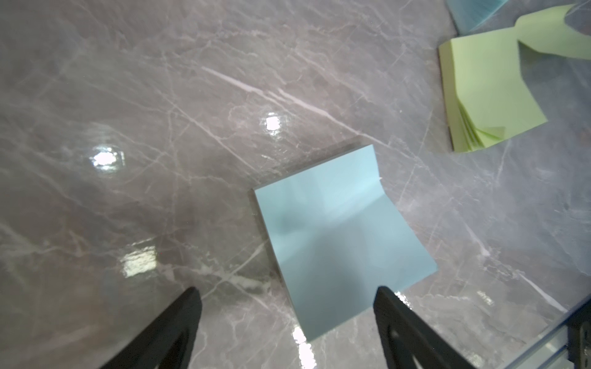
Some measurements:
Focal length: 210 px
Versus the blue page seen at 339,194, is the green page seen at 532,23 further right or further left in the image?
right
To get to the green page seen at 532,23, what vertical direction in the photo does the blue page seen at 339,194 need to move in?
up
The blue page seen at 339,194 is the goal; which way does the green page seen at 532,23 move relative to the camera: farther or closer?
closer
